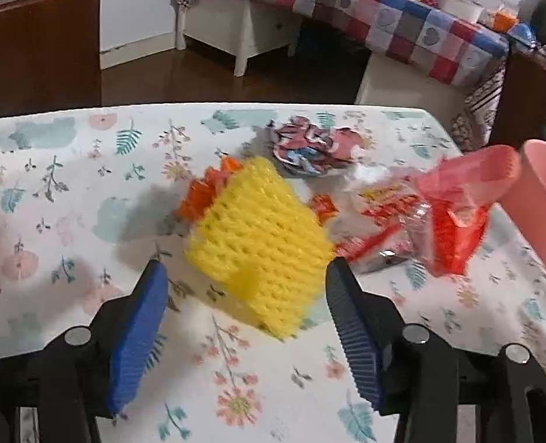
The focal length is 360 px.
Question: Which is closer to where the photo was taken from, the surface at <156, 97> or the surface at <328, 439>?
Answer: Looks like the surface at <328, 439>.

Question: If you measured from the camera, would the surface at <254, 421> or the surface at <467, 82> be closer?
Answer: The surface at <254, 421> is closest.

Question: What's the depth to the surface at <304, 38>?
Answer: Around 1.617 metres.

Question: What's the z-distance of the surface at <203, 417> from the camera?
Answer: I'd estimate 0.146 metres.

